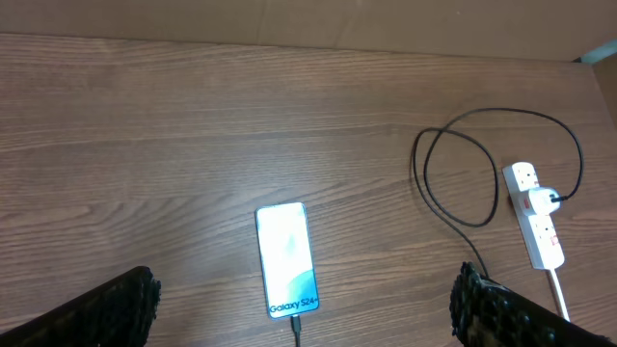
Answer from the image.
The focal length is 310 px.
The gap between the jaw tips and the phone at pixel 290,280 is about 38 centimeters.
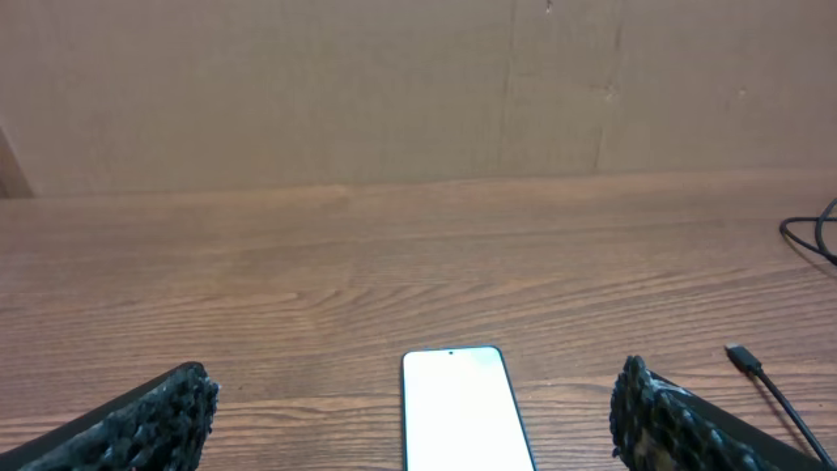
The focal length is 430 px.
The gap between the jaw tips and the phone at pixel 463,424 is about 20 centimeters.
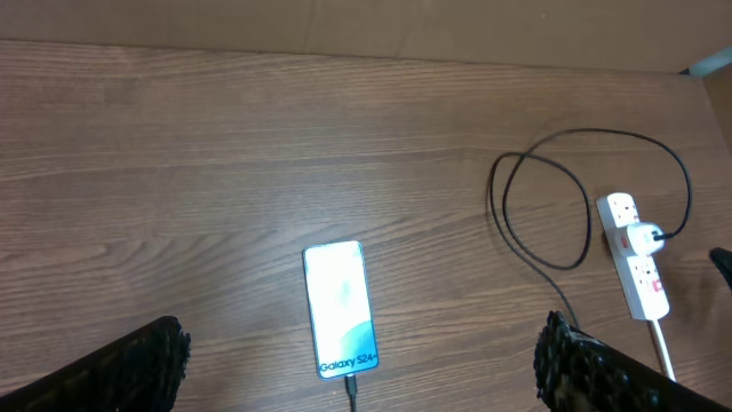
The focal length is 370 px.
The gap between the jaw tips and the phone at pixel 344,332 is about 39 centimeters.
